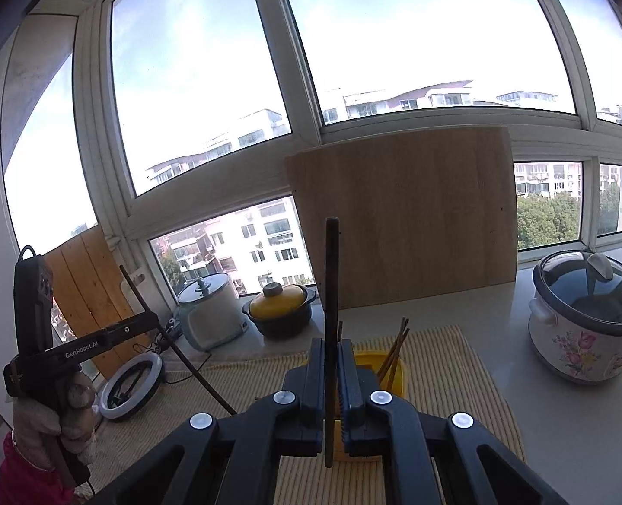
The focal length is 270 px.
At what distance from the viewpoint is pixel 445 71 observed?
1.729 feet

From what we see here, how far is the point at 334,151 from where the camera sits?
0.57 meters

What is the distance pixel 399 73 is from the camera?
1.827 ft

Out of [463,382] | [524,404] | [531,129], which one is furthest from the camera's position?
[531,129]

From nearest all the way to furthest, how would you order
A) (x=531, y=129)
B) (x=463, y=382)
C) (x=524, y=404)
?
(x=524, y=404), (x=463, y=382), (x=531, y=129)

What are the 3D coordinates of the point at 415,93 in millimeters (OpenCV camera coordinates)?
(264, -424, 571)

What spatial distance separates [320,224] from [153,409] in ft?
2.01

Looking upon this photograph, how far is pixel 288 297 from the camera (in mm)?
640

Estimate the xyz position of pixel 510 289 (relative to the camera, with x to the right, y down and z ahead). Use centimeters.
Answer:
(52.0, 8.6, 54.7)

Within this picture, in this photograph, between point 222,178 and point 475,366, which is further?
point 222,178

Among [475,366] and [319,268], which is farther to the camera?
[319,268]

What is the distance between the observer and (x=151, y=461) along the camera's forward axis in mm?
43

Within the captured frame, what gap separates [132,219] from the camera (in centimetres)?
76.6

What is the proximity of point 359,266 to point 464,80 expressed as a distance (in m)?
0.60

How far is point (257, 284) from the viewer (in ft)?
2.81

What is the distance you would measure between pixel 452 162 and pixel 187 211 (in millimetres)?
718

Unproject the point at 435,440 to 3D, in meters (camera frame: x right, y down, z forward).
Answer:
(0.036, 0.055, 0.057)

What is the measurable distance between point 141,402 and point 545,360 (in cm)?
83.7

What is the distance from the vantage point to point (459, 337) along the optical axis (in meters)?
0.46

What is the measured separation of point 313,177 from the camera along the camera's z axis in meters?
0.60

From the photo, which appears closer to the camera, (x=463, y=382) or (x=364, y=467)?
(x=364, y=467)

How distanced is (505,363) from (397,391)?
10.66 inches

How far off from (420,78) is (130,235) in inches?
40.49
